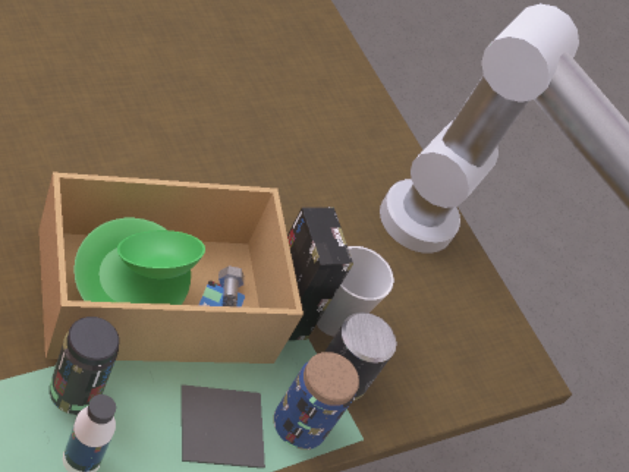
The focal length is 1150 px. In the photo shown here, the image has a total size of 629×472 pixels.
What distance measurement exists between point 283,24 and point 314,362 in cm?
75.7

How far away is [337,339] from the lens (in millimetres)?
1462

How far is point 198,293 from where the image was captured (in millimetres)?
1544

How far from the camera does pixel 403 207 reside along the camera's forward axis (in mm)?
1725

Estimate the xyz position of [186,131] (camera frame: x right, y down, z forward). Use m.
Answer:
(-0.191, -0.157, 1.720)

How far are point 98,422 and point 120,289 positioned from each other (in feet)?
0.83

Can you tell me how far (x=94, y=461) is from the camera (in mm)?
1306

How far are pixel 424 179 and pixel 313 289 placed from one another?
0.933 feet

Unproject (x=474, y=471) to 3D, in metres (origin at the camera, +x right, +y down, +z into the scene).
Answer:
(0.348, 0.514, 2.540)

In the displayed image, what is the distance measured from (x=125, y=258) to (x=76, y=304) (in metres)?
0.11

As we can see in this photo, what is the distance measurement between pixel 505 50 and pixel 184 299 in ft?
1.67

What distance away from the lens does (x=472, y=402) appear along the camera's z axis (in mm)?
1594

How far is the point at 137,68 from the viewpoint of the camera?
1765mm

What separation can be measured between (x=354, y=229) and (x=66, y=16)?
0.56 metres

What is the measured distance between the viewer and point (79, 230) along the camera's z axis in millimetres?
1530

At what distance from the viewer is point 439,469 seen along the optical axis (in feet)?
8.24

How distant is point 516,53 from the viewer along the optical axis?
1.45 m

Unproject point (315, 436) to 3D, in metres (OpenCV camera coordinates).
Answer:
(0.002, 0.247, 1.424)
